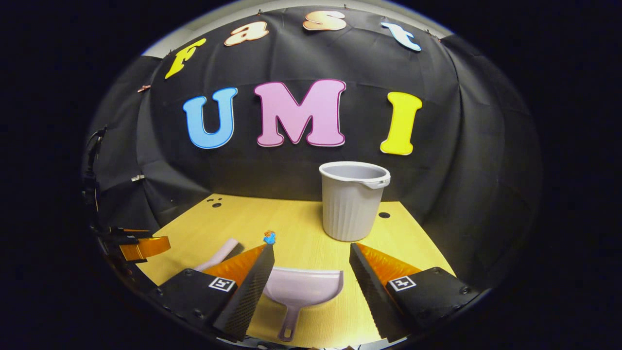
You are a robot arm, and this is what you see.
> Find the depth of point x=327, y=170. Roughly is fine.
Approximately 54 centimetres
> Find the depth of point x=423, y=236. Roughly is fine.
Approximately 44 centimetres
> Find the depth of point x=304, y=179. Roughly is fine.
Approximately 71 centimetres
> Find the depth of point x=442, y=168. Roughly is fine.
Approximately 62 centimetres
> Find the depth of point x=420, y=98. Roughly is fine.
Approximately 50 centimetres
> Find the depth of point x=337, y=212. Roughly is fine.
Approximately 45 centimetres
